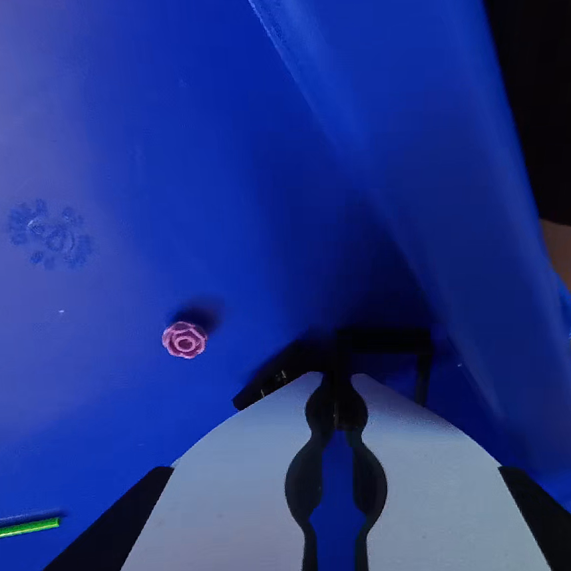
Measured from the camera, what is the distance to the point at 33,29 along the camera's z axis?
0.307ft

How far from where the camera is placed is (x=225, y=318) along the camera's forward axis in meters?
0.13

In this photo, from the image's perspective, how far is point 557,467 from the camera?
10.4cm

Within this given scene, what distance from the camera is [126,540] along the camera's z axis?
7.6 centimetres

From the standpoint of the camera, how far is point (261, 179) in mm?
111

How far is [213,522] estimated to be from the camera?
3.08 inches

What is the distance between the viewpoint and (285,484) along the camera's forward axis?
0.09 m

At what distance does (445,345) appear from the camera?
5.53 inches

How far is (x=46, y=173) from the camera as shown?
0.347ft
